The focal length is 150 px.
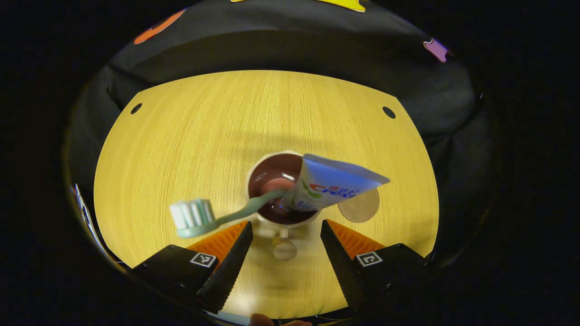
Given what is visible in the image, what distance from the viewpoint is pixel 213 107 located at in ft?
0.939

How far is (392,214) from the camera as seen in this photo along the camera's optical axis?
23.6 cm

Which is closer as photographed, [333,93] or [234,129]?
[234,129]

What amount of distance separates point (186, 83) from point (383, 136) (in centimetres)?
64.6

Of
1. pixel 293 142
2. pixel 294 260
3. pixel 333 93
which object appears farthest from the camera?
pixel 333 93

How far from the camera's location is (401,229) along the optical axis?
0.222 m

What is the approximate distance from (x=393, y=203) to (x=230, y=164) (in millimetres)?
344

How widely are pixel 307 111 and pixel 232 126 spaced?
0.171 meters

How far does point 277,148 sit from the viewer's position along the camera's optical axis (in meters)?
0.255

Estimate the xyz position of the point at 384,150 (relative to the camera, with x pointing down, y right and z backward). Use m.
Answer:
(-0.043, 0.237, -0.302)

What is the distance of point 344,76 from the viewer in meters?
0.391

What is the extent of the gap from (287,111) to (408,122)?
0.474 meters

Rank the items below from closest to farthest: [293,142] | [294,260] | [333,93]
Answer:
[294,260] < [293,142] < [333,93]

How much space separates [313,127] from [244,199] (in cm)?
21.1

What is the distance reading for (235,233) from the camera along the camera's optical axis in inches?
4.59

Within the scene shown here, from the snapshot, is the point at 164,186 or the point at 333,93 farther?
the point at 333,93

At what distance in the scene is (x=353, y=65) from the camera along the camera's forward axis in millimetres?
329

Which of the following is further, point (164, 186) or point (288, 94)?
point (288, 94)

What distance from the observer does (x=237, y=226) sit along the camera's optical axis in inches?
5.18

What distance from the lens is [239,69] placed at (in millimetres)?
361

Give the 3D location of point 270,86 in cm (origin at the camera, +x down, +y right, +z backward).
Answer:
(-24.4, -4.9, -33.9)

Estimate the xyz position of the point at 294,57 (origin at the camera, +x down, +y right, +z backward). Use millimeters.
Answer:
(-387, 18, -333)

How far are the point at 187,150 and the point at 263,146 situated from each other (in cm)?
15.5
